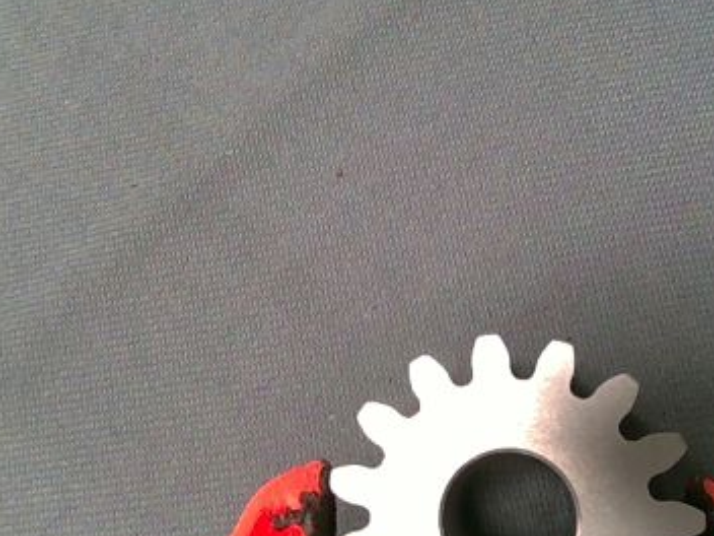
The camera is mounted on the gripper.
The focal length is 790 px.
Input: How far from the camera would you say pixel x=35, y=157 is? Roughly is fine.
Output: 138 millimetres
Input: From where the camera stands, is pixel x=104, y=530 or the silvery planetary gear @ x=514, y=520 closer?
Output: The silvery planetary gear @ x=514, y=520
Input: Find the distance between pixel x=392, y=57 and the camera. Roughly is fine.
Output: 126 millimetres
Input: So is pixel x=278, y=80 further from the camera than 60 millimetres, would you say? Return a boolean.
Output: True
